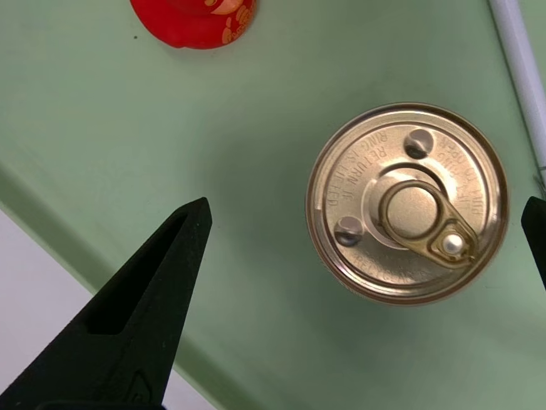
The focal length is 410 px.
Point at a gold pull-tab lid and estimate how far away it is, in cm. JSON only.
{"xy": [444, 243], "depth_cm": 13.4}
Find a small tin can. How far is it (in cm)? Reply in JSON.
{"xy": [409, 190], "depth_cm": 13.3}
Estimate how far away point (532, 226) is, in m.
0.112
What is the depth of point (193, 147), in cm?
17.0
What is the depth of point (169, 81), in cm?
16.8
